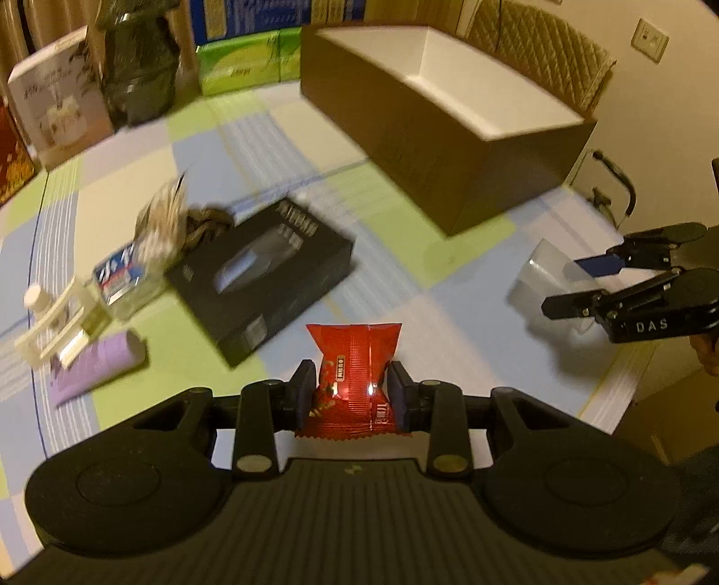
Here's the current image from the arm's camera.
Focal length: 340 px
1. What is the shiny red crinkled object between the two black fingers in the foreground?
A foil packet
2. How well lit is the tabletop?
Brightly lit
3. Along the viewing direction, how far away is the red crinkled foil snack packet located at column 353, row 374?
14.1 cm.
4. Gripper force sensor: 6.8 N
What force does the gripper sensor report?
The gripper force sensor reports 6.8 N.
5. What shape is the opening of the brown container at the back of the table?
The opening is roughly rectangular.
